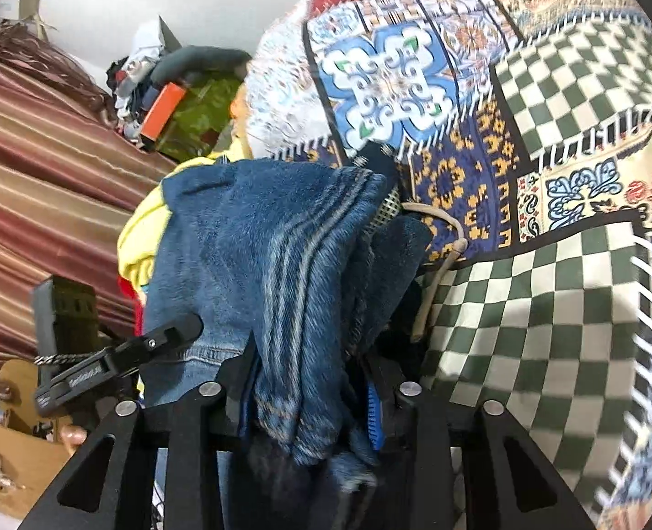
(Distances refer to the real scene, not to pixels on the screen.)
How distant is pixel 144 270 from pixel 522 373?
379 millimetres

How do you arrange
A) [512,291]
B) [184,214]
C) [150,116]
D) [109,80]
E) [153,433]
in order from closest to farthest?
[153,433], [512,291], [184,214], [150,116], [109,80]

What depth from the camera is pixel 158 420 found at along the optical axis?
64 millimetres

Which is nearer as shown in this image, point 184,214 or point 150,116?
point 184,214

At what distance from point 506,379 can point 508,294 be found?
4.0cm

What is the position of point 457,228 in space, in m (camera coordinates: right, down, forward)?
(0.083, -0.023, 0.163)

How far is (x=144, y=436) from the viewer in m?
0.057

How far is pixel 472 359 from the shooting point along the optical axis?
0.104m

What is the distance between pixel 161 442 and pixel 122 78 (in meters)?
1.569

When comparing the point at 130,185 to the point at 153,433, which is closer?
the point at 153,433

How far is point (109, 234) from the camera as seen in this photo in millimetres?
1177

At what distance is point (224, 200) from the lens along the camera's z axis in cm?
12.9

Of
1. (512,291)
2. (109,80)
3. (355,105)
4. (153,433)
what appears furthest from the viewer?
(109,80)

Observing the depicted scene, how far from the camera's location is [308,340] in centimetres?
7.9

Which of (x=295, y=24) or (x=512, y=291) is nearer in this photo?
(x=512, y=291)

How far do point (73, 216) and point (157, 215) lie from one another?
4.420ft

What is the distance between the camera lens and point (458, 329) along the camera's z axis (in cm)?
12.2

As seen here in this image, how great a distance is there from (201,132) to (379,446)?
1.305 metres

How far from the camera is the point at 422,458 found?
0.051 meters

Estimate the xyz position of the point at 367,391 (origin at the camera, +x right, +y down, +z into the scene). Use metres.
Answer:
(0.014, 0.040, 0.083)

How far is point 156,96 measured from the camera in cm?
88.2

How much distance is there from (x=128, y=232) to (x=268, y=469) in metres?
0.363

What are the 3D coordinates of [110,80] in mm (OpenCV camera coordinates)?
(-1276, -1137, 1044)
